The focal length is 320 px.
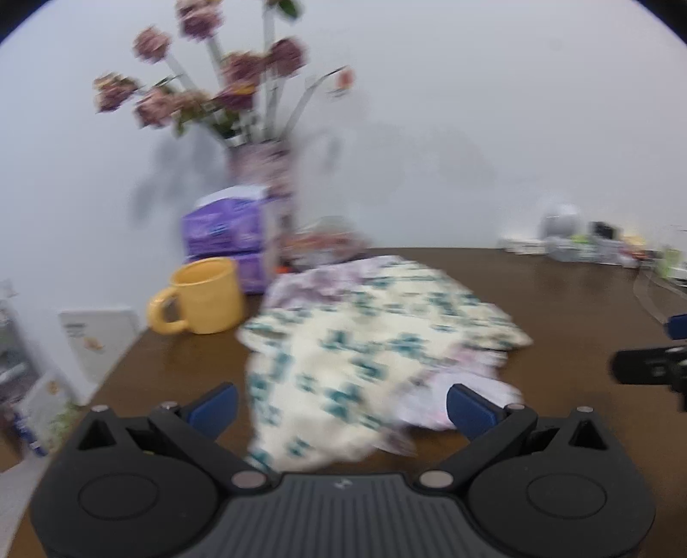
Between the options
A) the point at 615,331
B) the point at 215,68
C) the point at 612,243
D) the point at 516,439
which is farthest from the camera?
the point at 612,243

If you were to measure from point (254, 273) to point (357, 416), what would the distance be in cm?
32.7

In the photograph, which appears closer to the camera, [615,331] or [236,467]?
[236,467]

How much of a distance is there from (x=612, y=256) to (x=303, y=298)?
30.56 inches

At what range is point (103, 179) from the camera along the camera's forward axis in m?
0.62

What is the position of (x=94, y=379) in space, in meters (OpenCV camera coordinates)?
(-0.987, 0.266, 0.966)

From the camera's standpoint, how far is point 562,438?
67mm

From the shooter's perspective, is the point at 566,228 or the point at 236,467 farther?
the point at 566,228

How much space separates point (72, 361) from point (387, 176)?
1308 millimetres

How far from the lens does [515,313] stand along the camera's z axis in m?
0.43

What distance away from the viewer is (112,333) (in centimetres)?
85.2

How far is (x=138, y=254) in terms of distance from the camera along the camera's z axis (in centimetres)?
72.2

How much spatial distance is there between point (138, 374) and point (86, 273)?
71.0 centimetres

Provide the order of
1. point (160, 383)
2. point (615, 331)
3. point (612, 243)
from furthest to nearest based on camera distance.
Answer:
point (612, 243)
point (615, 331)
point (160, 383)

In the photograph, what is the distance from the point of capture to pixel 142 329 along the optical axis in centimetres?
83.7

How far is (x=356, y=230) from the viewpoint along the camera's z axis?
68.7cm

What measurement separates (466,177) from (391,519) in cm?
71.1

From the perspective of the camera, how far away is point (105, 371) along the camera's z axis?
94.0 centimetres

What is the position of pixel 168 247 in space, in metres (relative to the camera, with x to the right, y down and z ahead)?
(-0.445, -0.164, 0.713)

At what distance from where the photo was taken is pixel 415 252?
2.167 ft

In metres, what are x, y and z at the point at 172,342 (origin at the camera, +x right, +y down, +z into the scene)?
(-0.232, 0.042, 0.391)

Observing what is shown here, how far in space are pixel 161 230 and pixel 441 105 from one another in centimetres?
71.4
